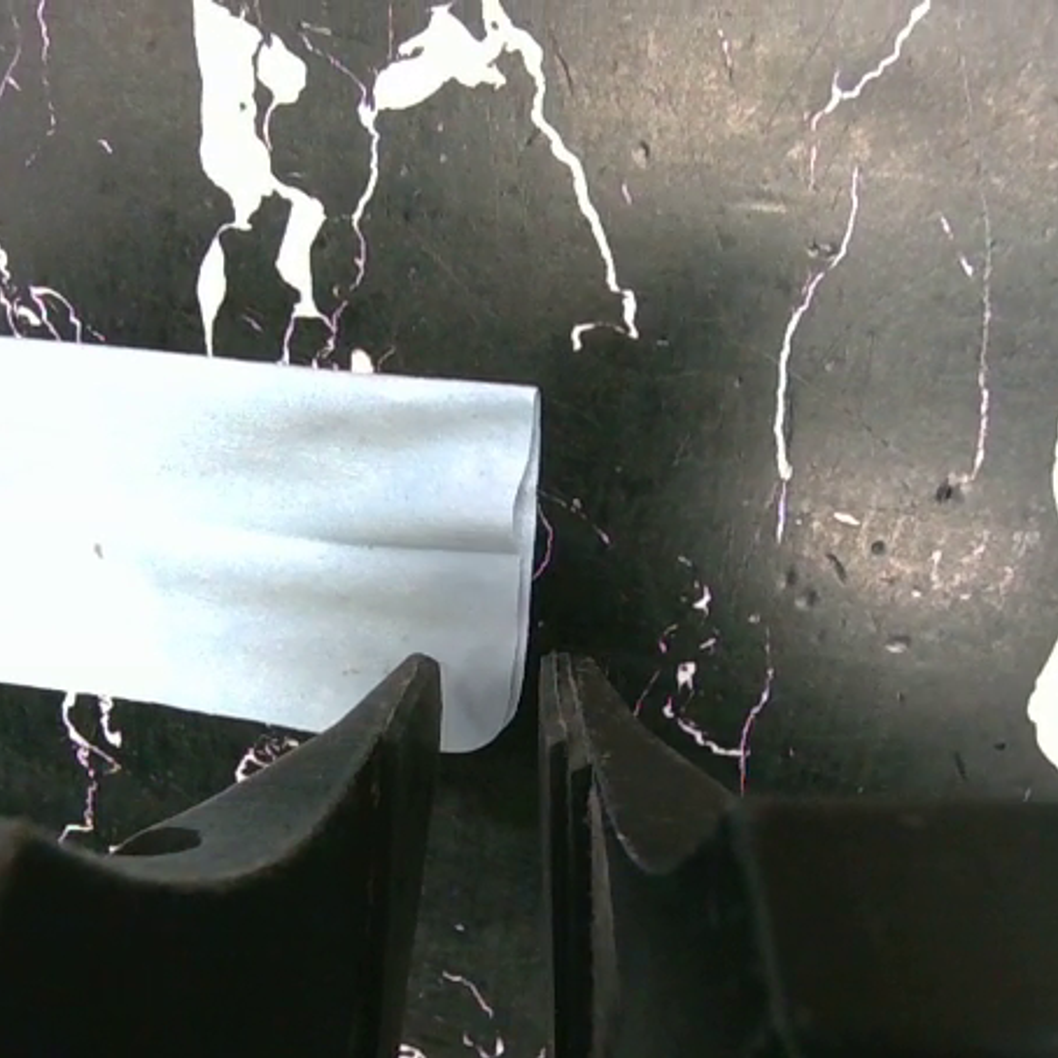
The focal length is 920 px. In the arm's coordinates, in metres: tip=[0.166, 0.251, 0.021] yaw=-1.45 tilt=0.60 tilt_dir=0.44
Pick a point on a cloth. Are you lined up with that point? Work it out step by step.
Cloth: at (196, 534)
Spot straight below the gripper: (498, 652)
Offset right in the image ≈ -0.052 m
Offset up in the image ≈ 0.018 m
Image right, in the arm's axes = (cos(yaw), sin(yaw)) = (cos(-1.45), sin(-1.45)) = (0.121, -0.993)
Image up, in the arm's axes = (-sin(yaw), cos(yaw)) = (0.993, 0.121)
Move = offset right × image right + offset up × image up = -0.052 × (0.121, -0.993) + 0.018 × (0.993, 0.121) = (0.012, 0.054) m
Target = tip + move = (0.166, 0.251) + (0.012, 0.054) = (0.178, 0.305) m
Distance to move = √(0.012² + 0.054²) = 0.055 m
Lined up (within 0.02 m)? 0.055 ≥ 0.02, so no
